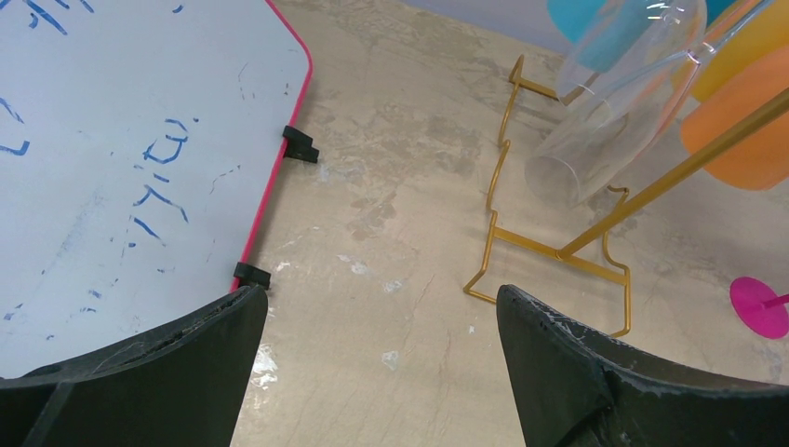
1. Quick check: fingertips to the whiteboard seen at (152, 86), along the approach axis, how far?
approx. 7.6 inches
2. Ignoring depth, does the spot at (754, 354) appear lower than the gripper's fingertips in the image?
yes
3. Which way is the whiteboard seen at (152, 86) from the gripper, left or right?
left
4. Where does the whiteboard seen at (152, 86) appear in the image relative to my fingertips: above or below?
above
